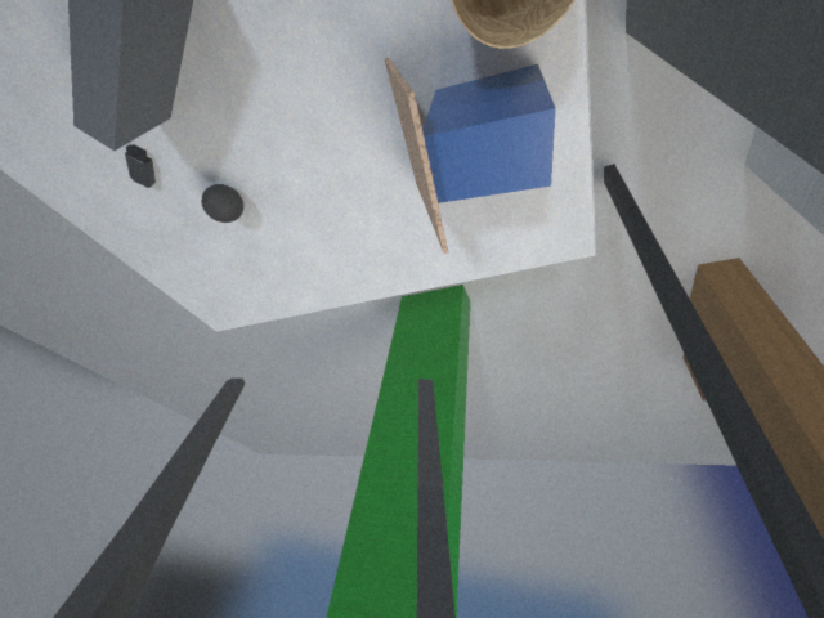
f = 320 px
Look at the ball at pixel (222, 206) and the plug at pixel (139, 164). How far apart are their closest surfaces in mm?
75 millimeters
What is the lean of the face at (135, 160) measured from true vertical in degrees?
84°
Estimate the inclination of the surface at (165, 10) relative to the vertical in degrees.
0°
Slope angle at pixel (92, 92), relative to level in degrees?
0°
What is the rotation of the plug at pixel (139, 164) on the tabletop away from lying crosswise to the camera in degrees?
63°
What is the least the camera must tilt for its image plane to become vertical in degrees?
40°
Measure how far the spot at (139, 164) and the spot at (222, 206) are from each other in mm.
119 millimeters
